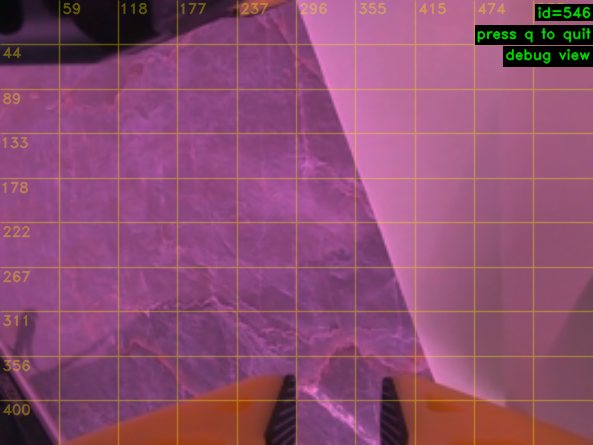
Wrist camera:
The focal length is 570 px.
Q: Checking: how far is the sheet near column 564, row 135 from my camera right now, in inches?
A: 3.4
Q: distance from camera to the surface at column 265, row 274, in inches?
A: 6.0
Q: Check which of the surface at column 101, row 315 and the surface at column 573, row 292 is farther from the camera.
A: surface at column 101, row 315
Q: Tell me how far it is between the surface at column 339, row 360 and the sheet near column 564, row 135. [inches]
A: 3.0
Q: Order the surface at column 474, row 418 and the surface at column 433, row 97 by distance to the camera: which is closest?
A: surface at column 474, row 418
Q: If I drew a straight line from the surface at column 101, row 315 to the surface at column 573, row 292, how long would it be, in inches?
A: 8.1
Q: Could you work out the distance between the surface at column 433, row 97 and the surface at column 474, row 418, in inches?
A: 2.2
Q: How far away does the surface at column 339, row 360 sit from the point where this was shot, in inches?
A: 5.3
